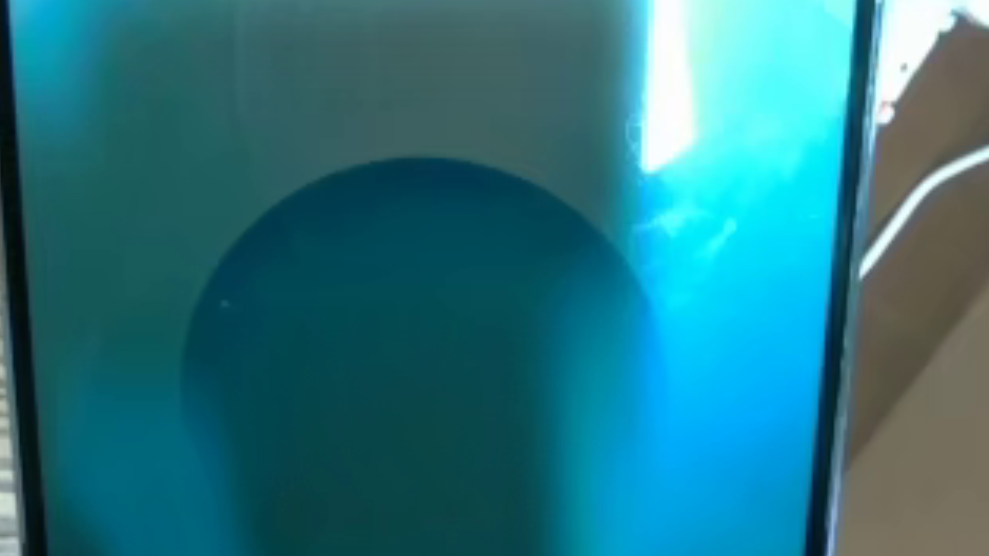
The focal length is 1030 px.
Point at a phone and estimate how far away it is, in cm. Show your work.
Position in the image: (431, 61)
Edges: (8, 333), (849, 324)
Size in pixels = sqrt((849 - 8)^2 + (333 - 324)^2) = 841 px
Real size: about 6.9 cm
Depth = focal length * real size / size in pixels = 1030 * 6.9 / 841 = 8.5 cm
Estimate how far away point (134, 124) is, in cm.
8.0
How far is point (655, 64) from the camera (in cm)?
7.9
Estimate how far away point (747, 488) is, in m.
0.086
